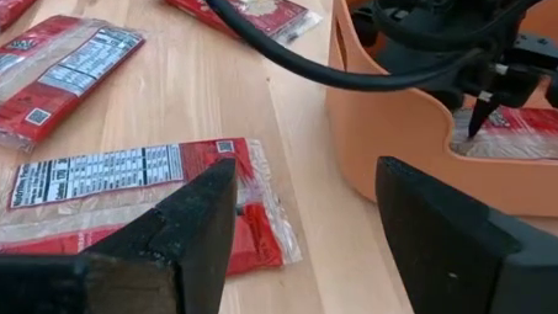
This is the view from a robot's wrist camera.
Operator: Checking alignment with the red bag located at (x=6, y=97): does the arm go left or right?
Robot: left
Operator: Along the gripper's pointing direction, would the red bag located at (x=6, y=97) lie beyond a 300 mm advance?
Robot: no
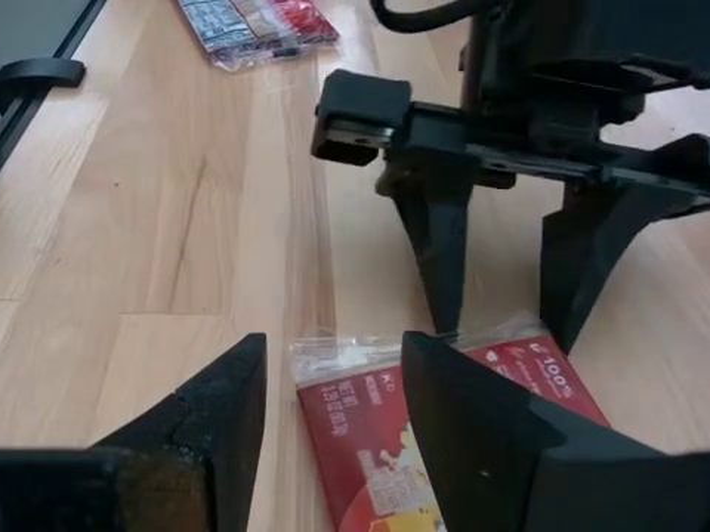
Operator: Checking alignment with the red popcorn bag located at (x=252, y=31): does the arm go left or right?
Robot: left
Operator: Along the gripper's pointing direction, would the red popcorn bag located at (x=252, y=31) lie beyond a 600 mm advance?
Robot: no
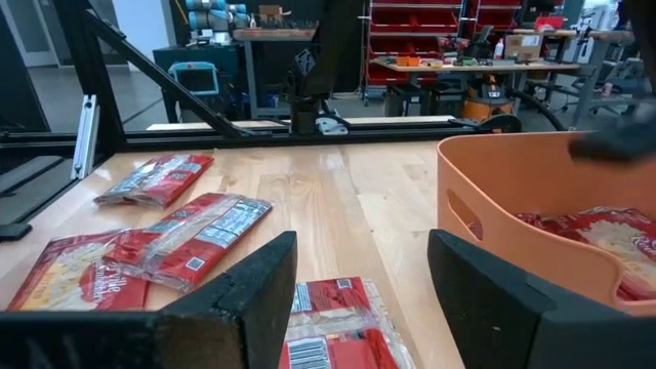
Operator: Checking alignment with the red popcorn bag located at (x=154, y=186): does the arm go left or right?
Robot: left
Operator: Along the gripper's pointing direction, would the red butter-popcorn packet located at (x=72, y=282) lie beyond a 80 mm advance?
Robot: yes
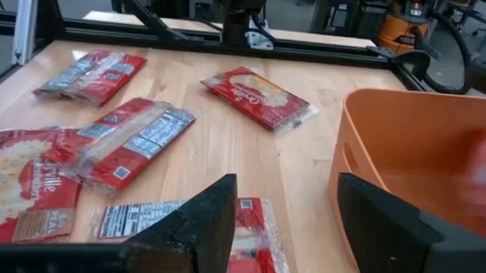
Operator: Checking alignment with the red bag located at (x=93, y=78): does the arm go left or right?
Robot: left
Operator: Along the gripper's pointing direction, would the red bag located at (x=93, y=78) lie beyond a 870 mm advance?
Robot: no
